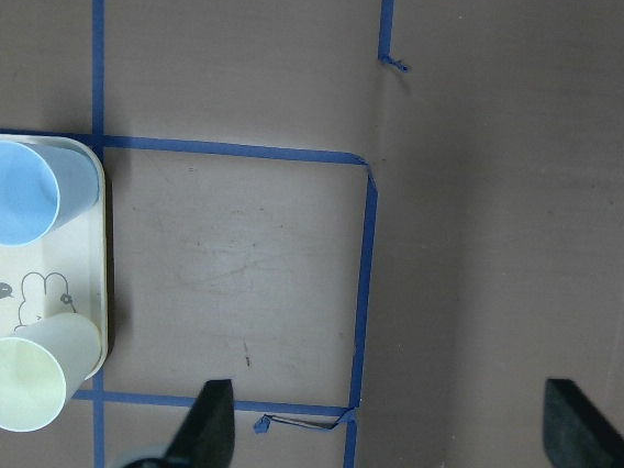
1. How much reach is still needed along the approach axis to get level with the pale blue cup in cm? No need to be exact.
28 centimeters
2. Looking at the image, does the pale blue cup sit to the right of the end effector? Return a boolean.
False
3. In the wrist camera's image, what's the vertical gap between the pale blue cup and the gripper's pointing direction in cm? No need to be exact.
Up by 4 centimeters
